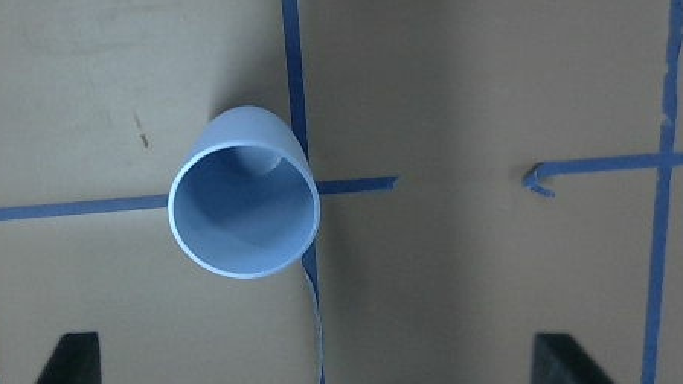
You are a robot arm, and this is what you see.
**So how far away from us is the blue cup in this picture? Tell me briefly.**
The camera is 444 millimetres from the blue cup.

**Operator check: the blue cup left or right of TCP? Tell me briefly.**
Left!

